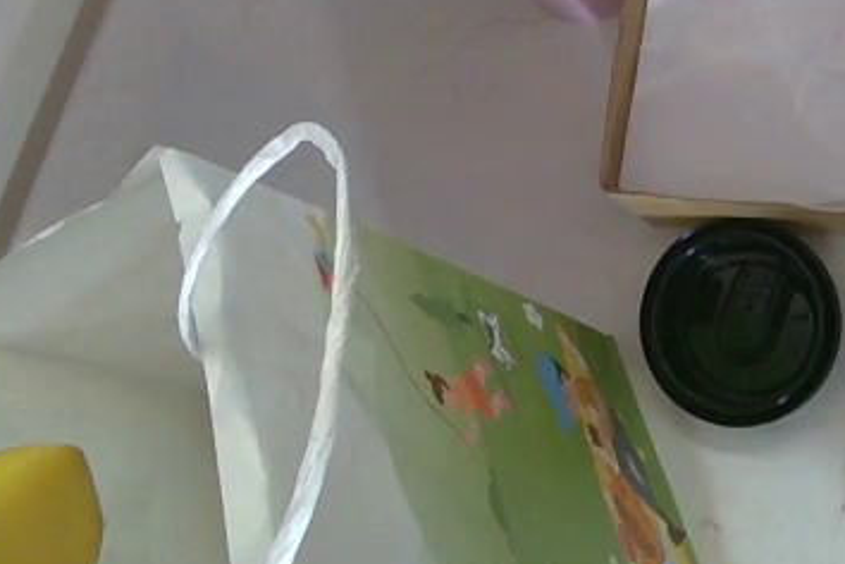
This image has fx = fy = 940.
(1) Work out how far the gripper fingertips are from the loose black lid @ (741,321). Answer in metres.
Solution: 0.340
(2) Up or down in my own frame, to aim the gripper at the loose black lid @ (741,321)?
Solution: down
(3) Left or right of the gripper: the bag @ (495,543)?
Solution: left
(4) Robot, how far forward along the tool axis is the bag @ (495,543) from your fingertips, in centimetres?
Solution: 12.2
